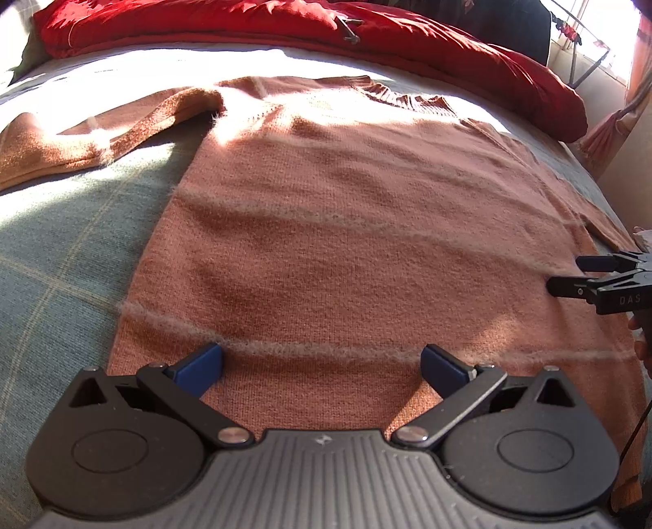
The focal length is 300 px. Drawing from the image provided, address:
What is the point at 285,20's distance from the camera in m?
0.506

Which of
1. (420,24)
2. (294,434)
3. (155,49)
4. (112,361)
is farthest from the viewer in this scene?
(420,24)

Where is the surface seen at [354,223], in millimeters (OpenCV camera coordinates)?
(21, -35, 202)

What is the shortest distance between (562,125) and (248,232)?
3.109ft

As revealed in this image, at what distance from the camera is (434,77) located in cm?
58.1

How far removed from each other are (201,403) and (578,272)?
1.144ft

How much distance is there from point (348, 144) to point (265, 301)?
17.2 cm

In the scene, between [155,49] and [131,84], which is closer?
[131,84]

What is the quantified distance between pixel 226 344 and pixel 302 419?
0.171 feet

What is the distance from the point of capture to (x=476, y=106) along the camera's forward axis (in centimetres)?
50.5

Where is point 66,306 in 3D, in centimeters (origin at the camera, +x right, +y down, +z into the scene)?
(-15.0, 1.8, 13.0)

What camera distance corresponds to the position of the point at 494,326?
0.583ft

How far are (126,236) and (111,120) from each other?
191 millimetres

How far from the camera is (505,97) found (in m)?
0.598

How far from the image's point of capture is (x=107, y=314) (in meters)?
0.136

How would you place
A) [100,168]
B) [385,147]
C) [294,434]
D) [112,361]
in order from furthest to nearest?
1. [385,147]
2. [100,168]
3. [112,361]
4. [294,434]

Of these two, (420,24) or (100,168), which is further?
(420,24)

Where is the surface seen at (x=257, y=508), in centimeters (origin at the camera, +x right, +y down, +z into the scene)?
(-1.1, 3.9, 3.9)

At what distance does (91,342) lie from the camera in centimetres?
12.4

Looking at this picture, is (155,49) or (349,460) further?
(155,49)

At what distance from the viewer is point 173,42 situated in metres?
0.499

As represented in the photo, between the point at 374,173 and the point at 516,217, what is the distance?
156 millimetres

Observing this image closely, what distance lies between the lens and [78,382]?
0.068 meters
